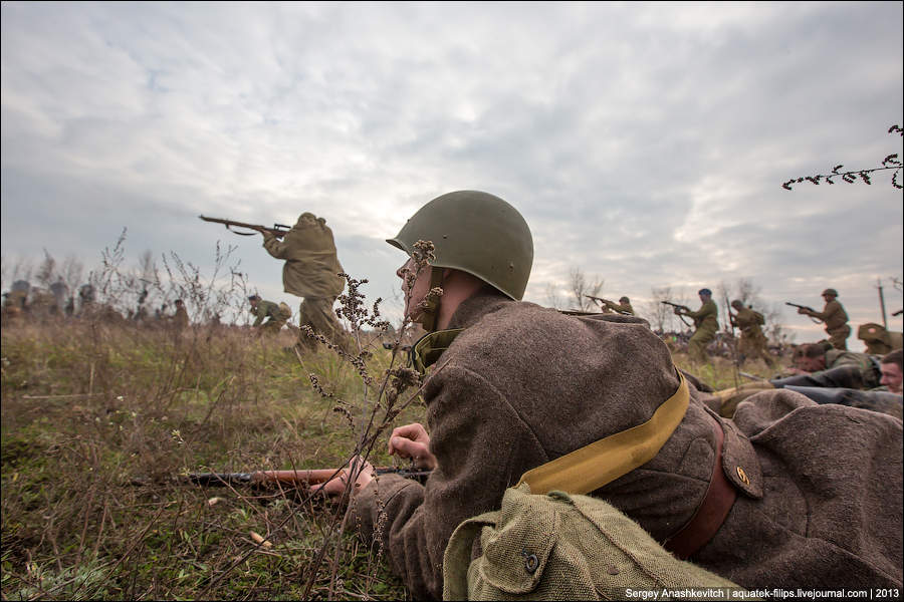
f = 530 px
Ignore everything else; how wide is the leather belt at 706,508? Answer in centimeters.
Around 4.2 centimeters
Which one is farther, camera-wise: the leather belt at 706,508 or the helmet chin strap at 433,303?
The helmet chin strap
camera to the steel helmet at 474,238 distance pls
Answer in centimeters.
Around 105.7 centimeters
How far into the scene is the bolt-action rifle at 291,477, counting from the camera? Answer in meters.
Around 1.127 meters
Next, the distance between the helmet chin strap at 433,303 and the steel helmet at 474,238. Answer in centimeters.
Around 16.6 centimeters
